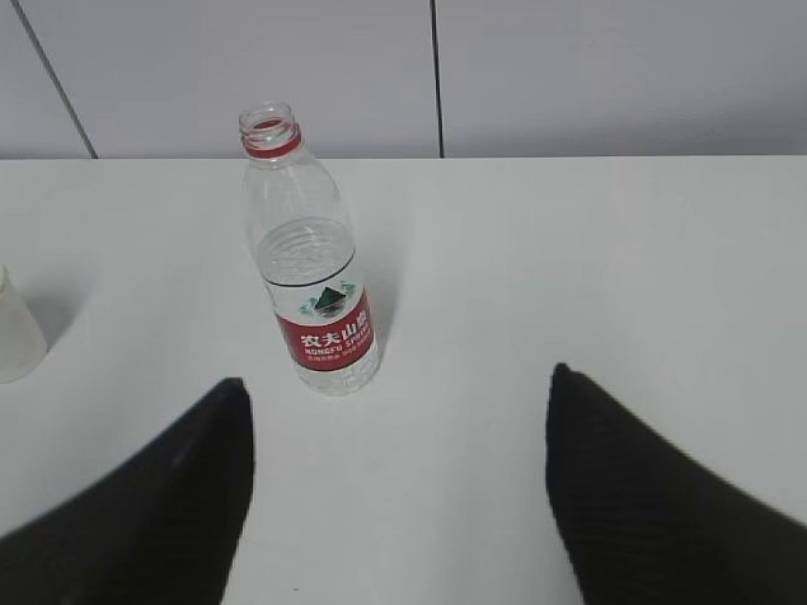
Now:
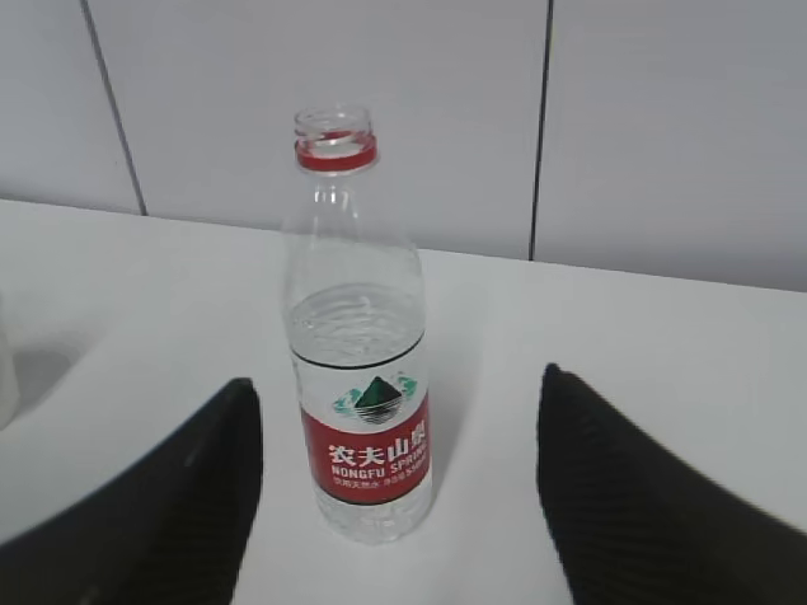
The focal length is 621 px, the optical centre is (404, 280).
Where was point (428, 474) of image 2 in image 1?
[374, 342]
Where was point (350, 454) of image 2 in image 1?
[316, 339]
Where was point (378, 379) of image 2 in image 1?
[327, 288]
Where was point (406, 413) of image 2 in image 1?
[350, 306]
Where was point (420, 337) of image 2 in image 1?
[353, 253]
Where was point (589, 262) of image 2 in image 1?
[490, 151]
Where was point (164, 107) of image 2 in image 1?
[92, 56]
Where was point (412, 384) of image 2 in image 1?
[352, 287]
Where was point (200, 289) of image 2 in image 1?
[165, 221]
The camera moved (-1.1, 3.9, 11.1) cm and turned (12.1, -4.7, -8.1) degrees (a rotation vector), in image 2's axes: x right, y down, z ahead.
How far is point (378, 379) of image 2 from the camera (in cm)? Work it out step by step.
Same point in image 1: (327, 288)
Lens distortion: small
With the camera's turn undone = (327, 288) rotated by (-12.1, 4.7, 8.1) degrees = (367, 413)
Parallax in y = 413 - 379 = 34 px
Pixels from centre = 413 - 280 = 133 px
Depth = (focal length × move down - pixels from centre × move ahead) / parallax = (621 × 3.9 - 133 × 11.1) / 34 = (2421.9 - 1476.3) / 34 = 945.6 / 34 = 27.8 cm
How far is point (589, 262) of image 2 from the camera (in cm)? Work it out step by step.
Same point in image 1: (490, 151)
Lens distortion: small
With the camera's turn undone = (490, 151) rotated by (-12.1, 4.7, 8.1) degrees = (549, 300)
Parallax in x = 549 - 589 = -40 px
Pixels from centre = 549 - 404 = 145 px
Depth = (focal length × move right - pixels from centre × move ahead) / parallax = (621 × (-1.1) - 145 × 11.1) / (-40) = (-683.1 - 1609.5) / (-40) = -2292.6 / (-40) = 57.3 cm
